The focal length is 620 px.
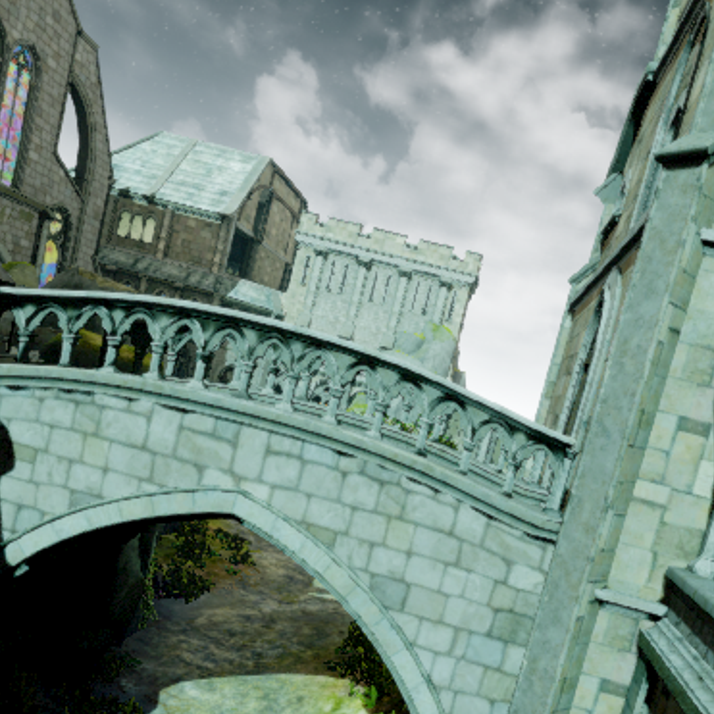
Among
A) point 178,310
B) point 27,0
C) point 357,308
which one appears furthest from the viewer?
point 357,308

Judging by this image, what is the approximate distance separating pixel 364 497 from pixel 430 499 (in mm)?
922

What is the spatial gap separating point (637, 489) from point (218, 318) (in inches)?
247

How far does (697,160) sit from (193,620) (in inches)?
624

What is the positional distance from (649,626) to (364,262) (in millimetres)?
41828

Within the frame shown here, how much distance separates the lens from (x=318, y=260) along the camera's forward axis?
48.8 meters

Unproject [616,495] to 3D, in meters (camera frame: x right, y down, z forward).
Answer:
(3.31, 1.76, 7.33)

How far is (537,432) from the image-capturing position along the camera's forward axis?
8251mm

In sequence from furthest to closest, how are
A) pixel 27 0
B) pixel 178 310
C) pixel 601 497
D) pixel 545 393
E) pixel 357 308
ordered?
pixel 357 308, pixel 27 0, pixel 545 393, pixel 178 310, pixel 601 497

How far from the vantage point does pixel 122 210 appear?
4938 cm

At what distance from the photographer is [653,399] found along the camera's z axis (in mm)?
7480

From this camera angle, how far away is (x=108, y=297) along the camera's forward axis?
31.2 ft

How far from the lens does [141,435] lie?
9.21 meters

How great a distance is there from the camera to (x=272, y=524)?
28.5ft

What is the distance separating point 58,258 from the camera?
39.0m

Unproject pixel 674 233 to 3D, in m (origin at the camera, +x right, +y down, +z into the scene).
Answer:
(3.88, -1.47, 7.41)

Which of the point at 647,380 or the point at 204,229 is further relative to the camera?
the point at 204,229

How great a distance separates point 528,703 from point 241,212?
45299mm

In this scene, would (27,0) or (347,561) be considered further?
(27,0)

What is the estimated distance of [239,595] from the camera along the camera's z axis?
63.3 ft

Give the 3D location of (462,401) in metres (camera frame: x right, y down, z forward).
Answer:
(1.51, 0.65, 8.54)

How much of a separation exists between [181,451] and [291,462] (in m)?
1.61

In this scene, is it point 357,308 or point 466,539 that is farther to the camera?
point 357,308
